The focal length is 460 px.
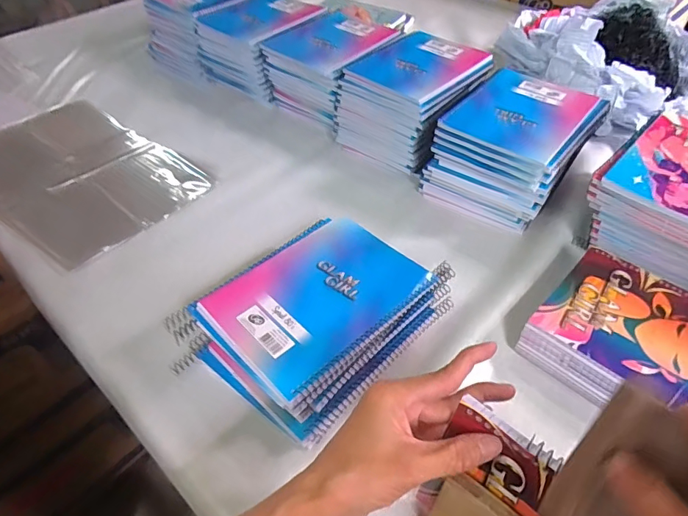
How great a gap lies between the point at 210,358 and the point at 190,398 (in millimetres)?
43

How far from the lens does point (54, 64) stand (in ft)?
3.223

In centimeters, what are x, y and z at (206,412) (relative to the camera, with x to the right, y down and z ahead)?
(-13.3, 15.0, 44.8)

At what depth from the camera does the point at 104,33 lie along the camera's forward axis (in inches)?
44.54

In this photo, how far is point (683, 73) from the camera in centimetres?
82.8

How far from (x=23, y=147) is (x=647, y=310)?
0.855m

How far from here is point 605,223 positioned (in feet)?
1.831

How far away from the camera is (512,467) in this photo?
11.11 inches

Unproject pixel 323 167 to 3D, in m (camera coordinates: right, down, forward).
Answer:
(-0.033, -0.145, 0.736)

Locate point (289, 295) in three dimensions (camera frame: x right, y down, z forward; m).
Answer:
(-0.055, 0.038, 0.467)

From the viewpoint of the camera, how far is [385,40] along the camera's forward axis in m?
0.789

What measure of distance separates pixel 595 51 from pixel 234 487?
2.660 feet

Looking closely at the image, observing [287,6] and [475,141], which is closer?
[475,141]

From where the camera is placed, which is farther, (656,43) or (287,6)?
(287,6)

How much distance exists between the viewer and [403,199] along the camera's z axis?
68.3cm

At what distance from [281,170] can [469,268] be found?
0.332m

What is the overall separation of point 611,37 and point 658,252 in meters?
0.469

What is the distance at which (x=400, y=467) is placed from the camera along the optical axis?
26.9cm

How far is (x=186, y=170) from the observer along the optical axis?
0.739 m

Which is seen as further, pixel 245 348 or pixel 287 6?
pixel 287 6

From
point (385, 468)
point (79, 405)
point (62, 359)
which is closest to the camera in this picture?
point (385, 468)

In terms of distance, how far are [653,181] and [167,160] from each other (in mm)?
679

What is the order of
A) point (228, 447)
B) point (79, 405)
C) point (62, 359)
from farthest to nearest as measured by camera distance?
1. point (79, 405)
2. point (62, 359)
3. point (228, 447)
